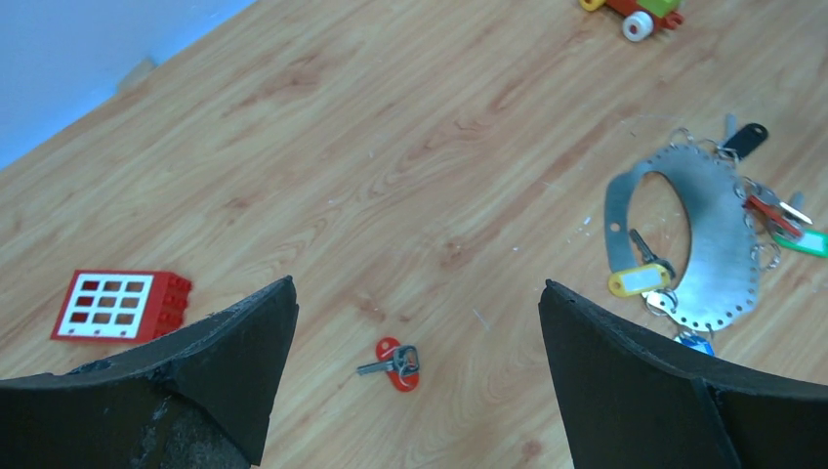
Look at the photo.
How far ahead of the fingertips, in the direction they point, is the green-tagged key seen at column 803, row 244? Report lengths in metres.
About 0.135 metres

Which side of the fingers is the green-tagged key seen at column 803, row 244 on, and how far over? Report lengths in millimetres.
318 millimetres to the right

